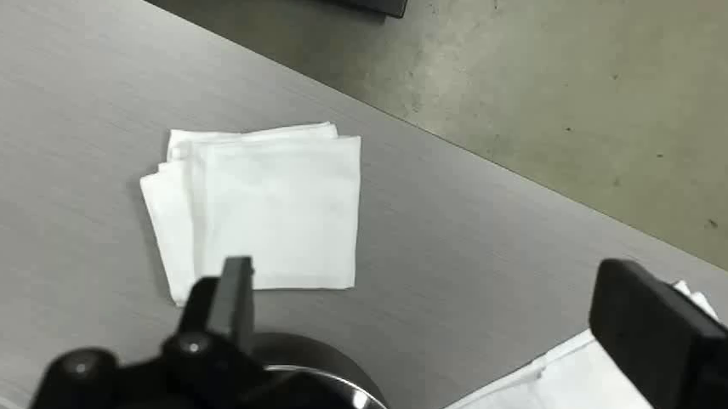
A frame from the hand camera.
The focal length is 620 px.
Between the spot at (172, 35) and the spot at (497, 286), the greater distance from the camera belongs to the spot at (497, 286).
The spot at (52, 88) is at a depth of 0.53 m.
The depth at the spot at (320, 9) is 1.47 m.
